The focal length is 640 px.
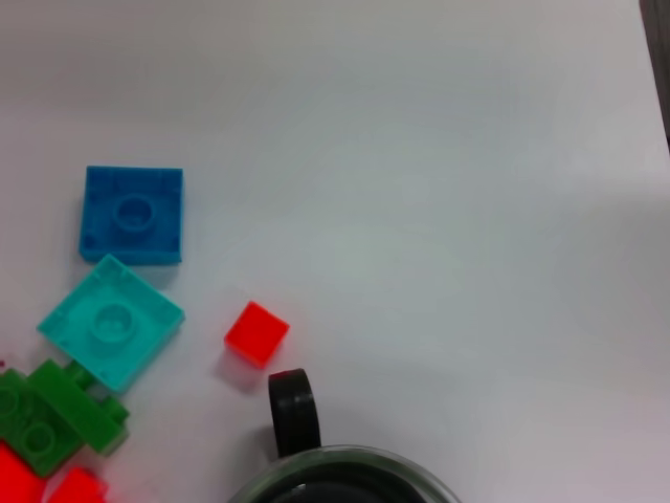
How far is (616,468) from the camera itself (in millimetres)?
215

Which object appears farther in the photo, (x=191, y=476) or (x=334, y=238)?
(x=334, y=238)

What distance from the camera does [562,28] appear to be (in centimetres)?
27.5

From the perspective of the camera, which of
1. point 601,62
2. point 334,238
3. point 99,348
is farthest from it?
point 601,62

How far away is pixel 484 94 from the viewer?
26.0 cm

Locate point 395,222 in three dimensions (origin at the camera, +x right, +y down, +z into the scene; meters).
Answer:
(0.025, -0.012, 0.236)

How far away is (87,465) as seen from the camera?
0.196 metres

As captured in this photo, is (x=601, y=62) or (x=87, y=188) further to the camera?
(x=601, y=62)

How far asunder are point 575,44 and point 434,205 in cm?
10.1

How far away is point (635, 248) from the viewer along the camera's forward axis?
0.243 m

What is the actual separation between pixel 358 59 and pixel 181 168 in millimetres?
85

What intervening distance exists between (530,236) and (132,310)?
0.145 m

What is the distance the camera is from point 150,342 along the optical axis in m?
0.203

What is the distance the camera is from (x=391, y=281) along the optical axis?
0.229 meters

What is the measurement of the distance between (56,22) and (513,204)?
0.618ft

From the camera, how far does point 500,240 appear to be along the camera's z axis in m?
0.239

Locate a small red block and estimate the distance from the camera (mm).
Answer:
[257,333], 206 mm

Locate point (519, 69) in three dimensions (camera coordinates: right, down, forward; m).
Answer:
(0.079, -0.077, 0.266)
